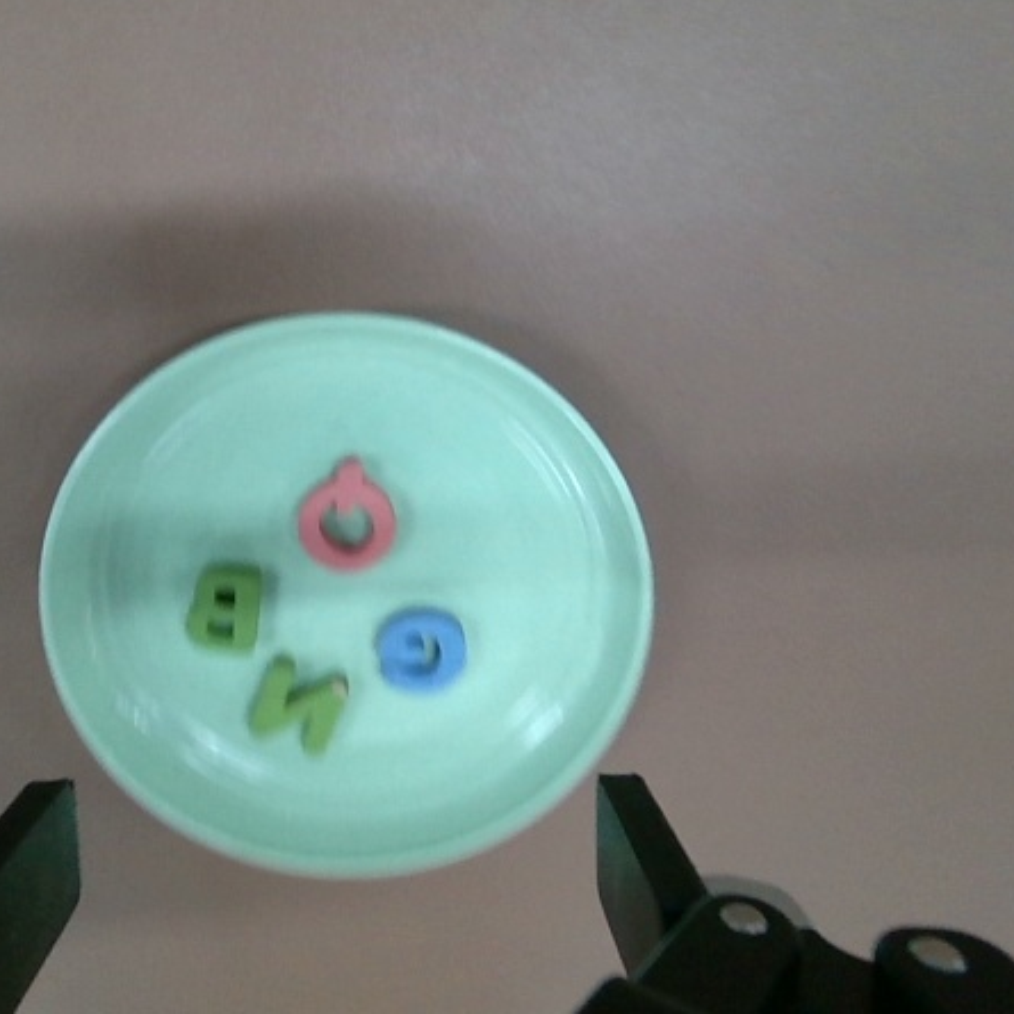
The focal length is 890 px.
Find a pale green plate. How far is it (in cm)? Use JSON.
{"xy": [538, 502], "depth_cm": 29.4}
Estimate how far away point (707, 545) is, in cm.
30.4
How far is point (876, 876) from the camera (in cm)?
34.5
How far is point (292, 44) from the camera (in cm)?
25.8
